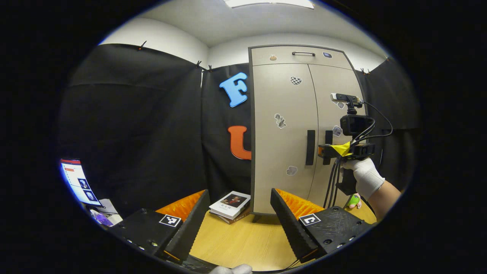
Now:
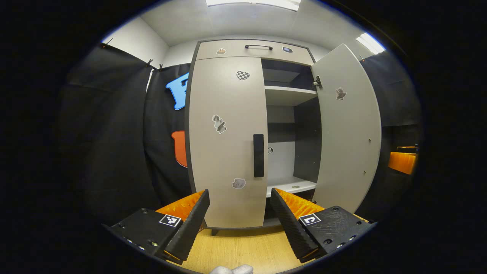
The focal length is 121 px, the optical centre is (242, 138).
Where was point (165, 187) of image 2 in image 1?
[216, 176]
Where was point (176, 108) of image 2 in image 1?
[232, 105]
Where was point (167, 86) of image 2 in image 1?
[220, 85]
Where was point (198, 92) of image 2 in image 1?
[260, 95]
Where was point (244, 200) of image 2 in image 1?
[292, 187]
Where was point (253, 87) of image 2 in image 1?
[306, 91]
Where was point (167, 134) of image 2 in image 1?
[224, 129]
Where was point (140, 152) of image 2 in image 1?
[196, 144]
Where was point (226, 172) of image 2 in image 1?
[283, 161]
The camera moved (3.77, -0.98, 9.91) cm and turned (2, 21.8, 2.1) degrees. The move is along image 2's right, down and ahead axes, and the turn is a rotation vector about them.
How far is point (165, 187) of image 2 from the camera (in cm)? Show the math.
Match in image 1: (216, 176)
Lens distortion: too large to triangulate
Estimated depth ≈ 78.6 cm
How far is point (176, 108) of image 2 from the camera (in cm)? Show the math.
Match in image 1: (232, 105)
Lens distortion: too large to triangulate
Estimated depth ≈ 81.6 cm
